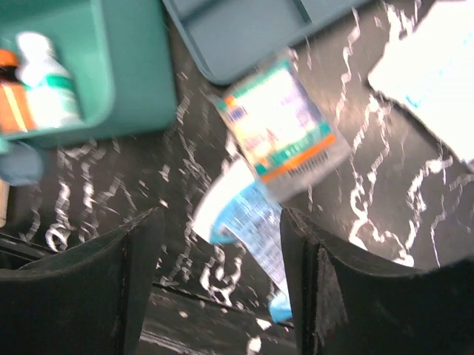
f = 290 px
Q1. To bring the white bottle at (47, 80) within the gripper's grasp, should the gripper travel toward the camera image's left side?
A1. Yes.

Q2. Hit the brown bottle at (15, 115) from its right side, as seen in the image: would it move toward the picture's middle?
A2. No.

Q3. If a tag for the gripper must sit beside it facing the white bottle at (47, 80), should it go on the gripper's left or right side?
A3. Left.

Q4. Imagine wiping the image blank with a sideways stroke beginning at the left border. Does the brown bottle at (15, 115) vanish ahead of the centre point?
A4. Yes.

